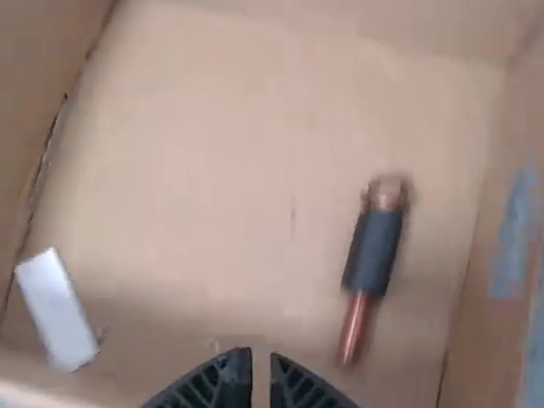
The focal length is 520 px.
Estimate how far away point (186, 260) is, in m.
0.220
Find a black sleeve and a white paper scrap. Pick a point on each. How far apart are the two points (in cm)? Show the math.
Black sleeve: pixel (372, 262), depth ≈ 20.1 cm
White paper scrap: pixel (57, 308), depth ≈ 21.6 cm
Gap in the image plane ≈ 12.9 cm
Depth gap = 21.6 − 20.1 = 1.5 cm
Straight-line distance = √(gap in the image plane² + depth gap²) = √(12.9² + 1.5²) = 13.0 cm
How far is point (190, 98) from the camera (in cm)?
23.4
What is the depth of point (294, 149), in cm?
22.8
